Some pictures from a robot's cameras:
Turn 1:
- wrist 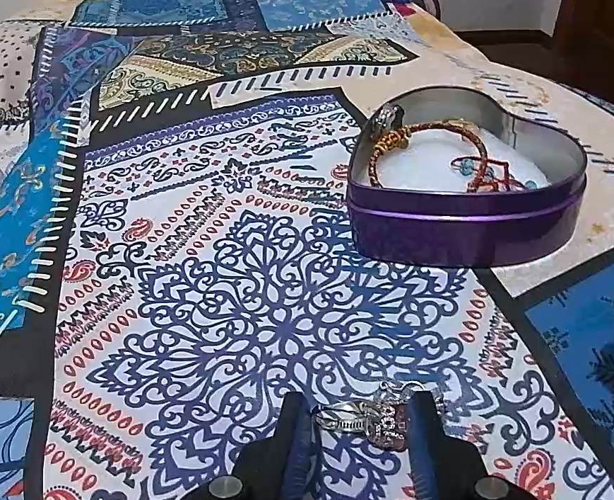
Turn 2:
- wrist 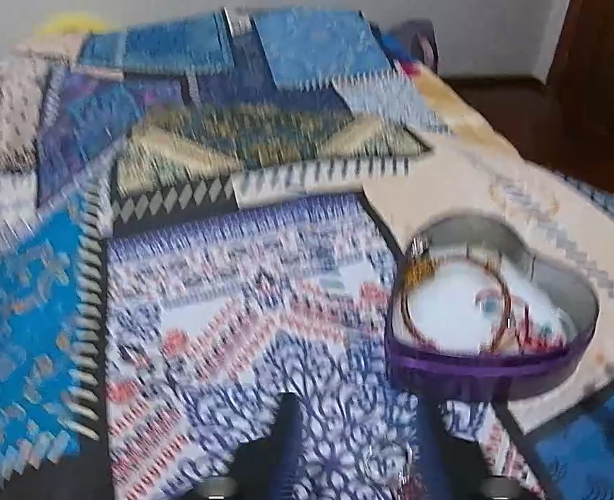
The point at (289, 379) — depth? about 0.193 meters
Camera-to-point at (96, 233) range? about 0.256 meters
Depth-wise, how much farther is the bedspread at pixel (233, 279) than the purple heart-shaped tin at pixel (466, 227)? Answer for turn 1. about 0.026 meters
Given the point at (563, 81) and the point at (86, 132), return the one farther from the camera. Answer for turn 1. the point at (563, 81)
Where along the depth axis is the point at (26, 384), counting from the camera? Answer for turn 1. about 0.127 meters
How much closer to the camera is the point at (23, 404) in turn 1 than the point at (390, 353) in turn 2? 0.054 meters
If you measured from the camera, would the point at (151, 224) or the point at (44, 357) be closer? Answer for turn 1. the point at (44, 357)
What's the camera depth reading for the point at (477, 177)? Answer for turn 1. about 0.160 meters
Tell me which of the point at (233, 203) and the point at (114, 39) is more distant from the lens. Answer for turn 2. the point at (114, 39)
